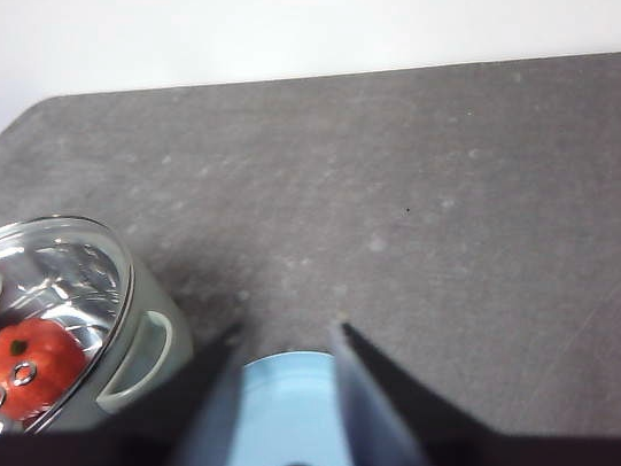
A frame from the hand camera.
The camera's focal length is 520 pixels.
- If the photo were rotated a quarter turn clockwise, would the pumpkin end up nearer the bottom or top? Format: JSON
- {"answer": "top"}
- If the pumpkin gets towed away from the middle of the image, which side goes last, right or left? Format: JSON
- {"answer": "right"}
